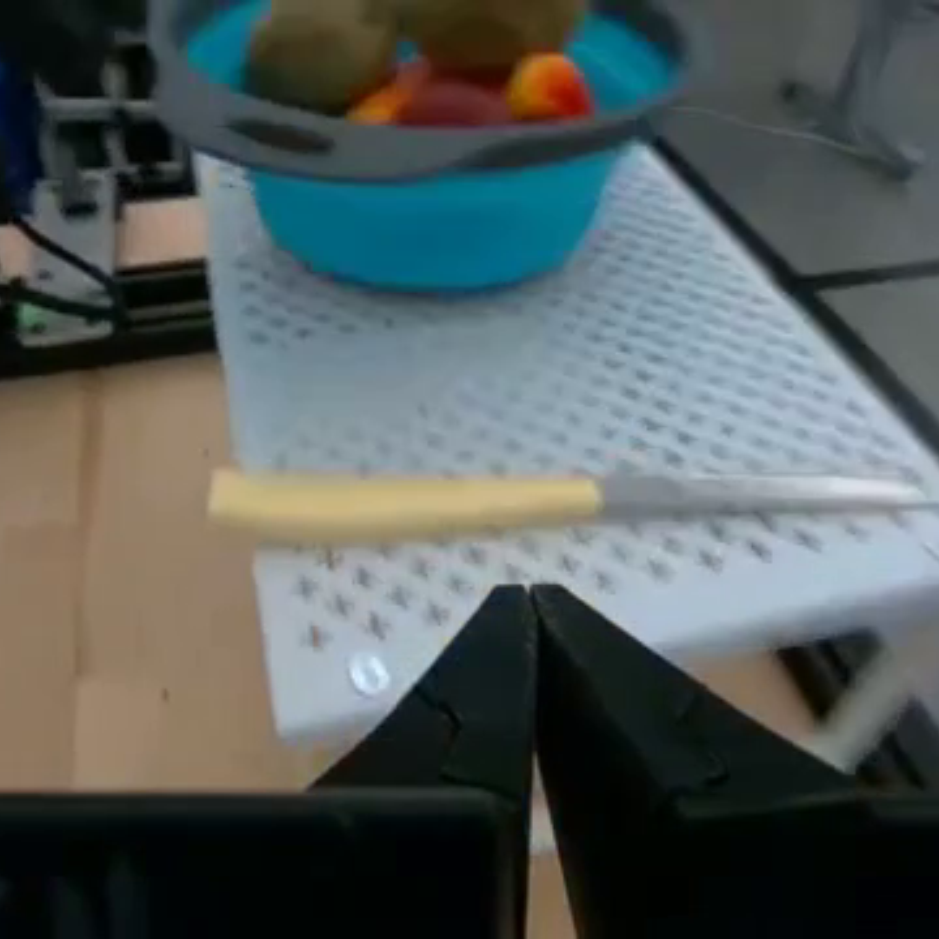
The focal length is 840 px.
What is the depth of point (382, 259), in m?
0.289
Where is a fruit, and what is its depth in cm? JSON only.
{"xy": [444, 95], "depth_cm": 28.7}
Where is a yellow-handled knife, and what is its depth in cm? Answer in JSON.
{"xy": [465, 496], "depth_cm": 24.1}
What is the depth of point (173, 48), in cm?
26.7
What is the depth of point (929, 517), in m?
0.253
